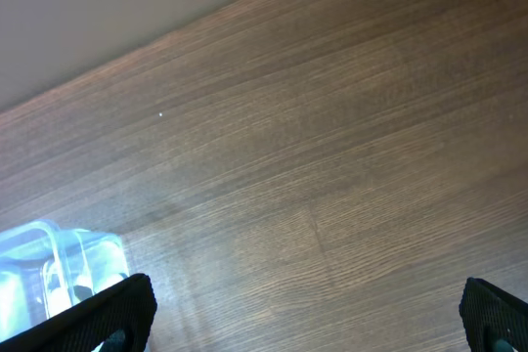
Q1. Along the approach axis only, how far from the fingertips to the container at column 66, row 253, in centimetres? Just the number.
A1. 17.7

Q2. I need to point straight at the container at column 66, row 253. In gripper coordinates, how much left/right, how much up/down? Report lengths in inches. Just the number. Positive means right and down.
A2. -9.5, 5.1

